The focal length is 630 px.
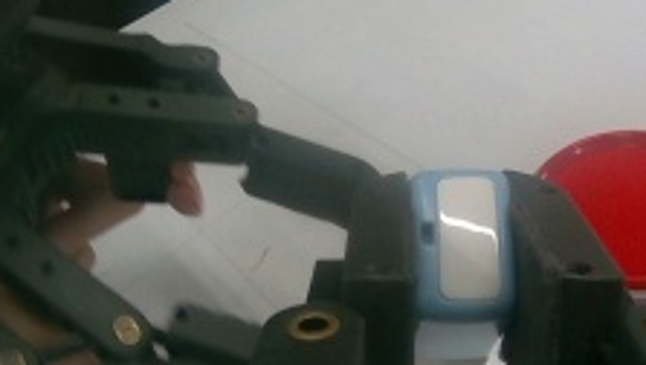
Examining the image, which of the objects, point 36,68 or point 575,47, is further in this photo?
point 575,47

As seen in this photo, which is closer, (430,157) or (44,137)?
(44,137)

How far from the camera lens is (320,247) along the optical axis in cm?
27.7

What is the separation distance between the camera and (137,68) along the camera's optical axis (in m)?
0.184

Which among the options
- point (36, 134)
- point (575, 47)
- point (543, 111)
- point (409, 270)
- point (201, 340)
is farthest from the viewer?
point (575, 47)

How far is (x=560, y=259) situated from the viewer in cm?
7.4

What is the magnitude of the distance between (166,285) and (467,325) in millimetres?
226

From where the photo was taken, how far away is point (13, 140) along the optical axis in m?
0.165

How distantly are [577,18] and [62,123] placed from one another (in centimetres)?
27.0

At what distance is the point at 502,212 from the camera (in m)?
0.090

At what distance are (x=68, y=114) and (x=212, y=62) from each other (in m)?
0.041

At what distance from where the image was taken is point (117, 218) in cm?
21.8

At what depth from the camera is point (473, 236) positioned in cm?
8.9

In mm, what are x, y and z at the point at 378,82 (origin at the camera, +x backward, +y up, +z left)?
(-349, 55, -31)

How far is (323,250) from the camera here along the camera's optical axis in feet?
0.903

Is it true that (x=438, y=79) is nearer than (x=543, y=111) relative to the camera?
No

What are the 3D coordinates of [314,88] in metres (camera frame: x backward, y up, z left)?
(-0.365, 0.054, 0.004)

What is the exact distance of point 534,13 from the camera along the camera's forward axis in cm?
34.8

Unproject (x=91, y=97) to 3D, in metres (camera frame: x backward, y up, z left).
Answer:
(-0.174, 0.022, 0.060)

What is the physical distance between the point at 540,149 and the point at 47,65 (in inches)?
7.73

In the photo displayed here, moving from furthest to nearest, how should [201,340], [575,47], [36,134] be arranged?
[575,47] → [36,134] → [201,340]

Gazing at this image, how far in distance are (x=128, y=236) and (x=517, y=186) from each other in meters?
0.265

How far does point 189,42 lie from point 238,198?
0.573ft
